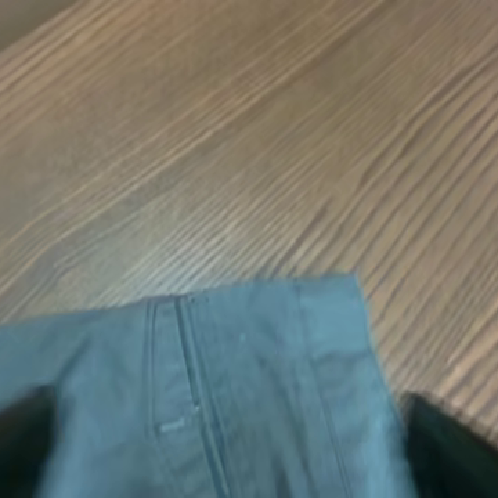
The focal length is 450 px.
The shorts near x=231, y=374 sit 16.8 centimetres from the gripper's fingertips.
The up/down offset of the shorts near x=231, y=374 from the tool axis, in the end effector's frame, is 10.6 centimetres down.
